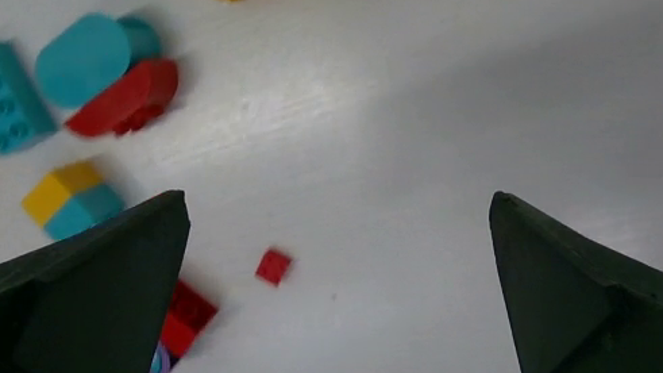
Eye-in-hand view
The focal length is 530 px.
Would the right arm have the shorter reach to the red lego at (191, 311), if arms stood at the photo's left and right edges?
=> no
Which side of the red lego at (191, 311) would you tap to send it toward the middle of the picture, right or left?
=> left
